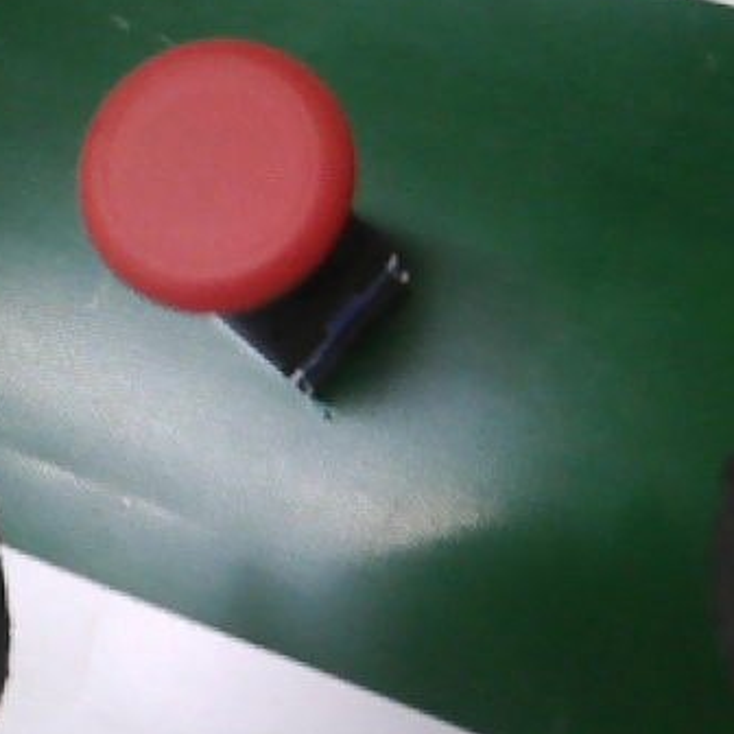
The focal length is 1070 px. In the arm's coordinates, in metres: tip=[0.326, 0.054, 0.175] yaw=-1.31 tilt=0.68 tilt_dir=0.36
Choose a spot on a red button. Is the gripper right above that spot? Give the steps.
Red button: at (215, 175)
Where the gripper would land: (413, 580)
Gap right in the image ≈ -0.019 m
Gap up in the image ≈ 0.049 m
Image right, in the arm's axes = (cos(yaw), sin(yaw)) = (cos(-1.31), sin(-1.31)) = (0.258, -0.966)
Image up, in the arm's axes = (-sin(yaw), cos(yaw)) = (0.966, 0.258)
Move = gap right · image right + gap up · image up = -0.019 · (0.258, -0.966) + 0.049 · (0.966, 0.258) = (0.042, 0.031) m
Goal = tip + move = (0.326, 0.054) + (0.042, 0.031) = (0.368, 0.085) m
Length of the move = √(0.042² + 0.031²) = 0.052 m
Lined up (within 0.02 m)? 0.052 ≥ 0.02, so no
